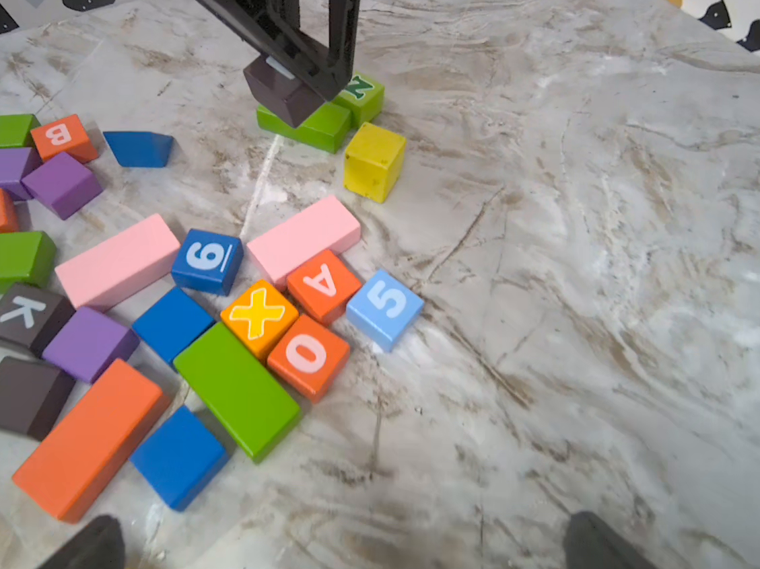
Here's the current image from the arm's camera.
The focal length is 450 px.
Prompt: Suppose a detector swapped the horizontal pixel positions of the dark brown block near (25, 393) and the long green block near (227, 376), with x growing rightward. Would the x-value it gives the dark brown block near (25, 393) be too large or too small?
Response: too large

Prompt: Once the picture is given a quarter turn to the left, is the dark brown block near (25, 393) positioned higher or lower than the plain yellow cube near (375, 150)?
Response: lower

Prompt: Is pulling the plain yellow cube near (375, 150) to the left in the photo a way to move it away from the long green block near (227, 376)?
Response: no

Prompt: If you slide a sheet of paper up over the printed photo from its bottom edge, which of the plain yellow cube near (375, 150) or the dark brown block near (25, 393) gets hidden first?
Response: the dark brown block

